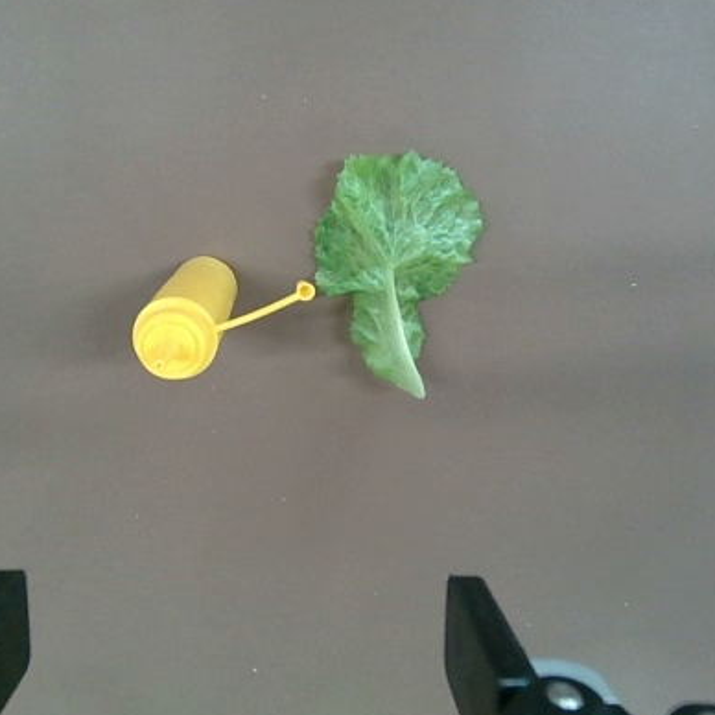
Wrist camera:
[request] Would the yellow bottle at pixel (181, 325) have to move leftward in the picture to reach its centre?
[reply] No.
[request] If you walked around to the far side and faced the camera, would the lettuce be on your right or left relative to the yellow bottle at pixel (181, 325)?
[reply] Left.
[request] Would an arrow drawn from the gripper pointing away from the lettuce aim to the right or left?
[reply] Left.
